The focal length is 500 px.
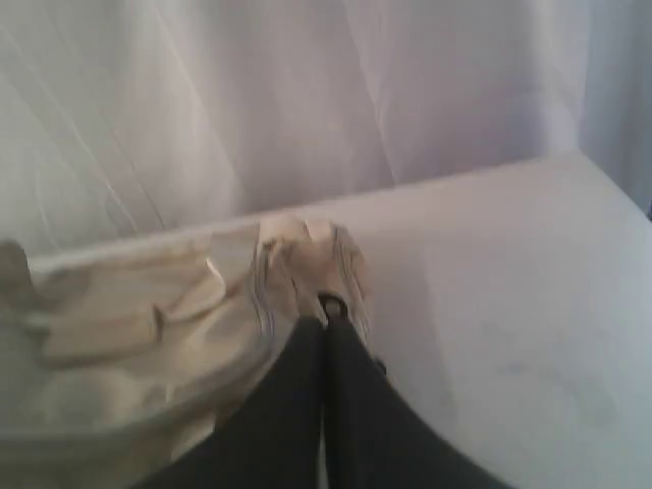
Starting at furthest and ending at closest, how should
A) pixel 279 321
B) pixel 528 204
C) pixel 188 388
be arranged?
pixel 528 204
pixel 279 321
pixel 188 388

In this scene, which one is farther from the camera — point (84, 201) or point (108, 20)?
point (84, 201)

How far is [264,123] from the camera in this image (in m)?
0.75

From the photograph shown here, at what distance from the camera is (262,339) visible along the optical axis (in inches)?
13.85

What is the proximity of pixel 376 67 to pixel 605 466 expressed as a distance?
21.20 inches

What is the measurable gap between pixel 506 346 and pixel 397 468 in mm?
423

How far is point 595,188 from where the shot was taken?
0.60 m

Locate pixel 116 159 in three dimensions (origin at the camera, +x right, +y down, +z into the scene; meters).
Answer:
(-0.332, -0.105, 0.803)

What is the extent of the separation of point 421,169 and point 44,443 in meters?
0.63

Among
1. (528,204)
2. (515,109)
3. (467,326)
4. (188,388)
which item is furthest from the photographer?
(515,109)

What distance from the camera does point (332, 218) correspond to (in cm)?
69.1

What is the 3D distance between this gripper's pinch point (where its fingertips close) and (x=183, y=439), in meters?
0.24

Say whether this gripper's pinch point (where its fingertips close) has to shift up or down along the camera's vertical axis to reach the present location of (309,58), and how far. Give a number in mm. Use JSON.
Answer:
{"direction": "up", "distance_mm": 263}

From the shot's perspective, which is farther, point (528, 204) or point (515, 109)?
point (515, 109)

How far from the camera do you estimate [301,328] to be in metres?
0.11

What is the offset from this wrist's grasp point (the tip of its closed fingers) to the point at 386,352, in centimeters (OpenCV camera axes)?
(5.9, 8.9, 35.6)

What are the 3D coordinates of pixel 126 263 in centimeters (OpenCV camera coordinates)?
(-21.5, 4.1, 54.7)

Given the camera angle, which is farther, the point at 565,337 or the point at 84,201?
the point at 84,201

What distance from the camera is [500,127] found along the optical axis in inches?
30.12

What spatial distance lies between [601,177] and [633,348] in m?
0.27

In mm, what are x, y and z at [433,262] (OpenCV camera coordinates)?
(122, 42, 568)

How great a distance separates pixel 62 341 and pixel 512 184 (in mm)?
539

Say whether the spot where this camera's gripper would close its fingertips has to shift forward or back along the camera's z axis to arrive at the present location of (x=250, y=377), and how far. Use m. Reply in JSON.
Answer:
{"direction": "forward", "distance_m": 0.210}

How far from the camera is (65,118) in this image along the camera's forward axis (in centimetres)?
76.8

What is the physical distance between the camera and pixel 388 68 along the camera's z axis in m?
0.70

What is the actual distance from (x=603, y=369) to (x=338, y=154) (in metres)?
0.48

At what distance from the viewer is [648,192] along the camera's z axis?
799mm
